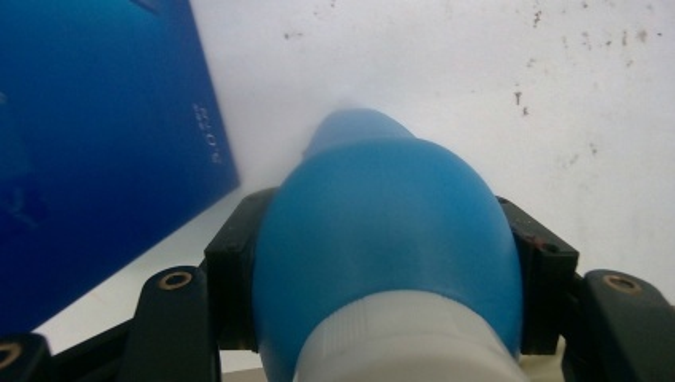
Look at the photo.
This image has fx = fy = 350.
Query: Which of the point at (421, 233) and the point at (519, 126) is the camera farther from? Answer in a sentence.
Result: The point at (519, 126) is the farther one.
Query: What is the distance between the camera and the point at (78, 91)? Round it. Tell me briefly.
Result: Close to 10 centimeters.
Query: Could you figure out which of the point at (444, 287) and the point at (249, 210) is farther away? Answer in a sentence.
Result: The point at (249, 210) sits farther back.
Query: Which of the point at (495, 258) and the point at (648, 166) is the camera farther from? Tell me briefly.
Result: The point at (648, 166), by depth.
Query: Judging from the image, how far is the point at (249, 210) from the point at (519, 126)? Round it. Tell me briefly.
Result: ~19 centimeters
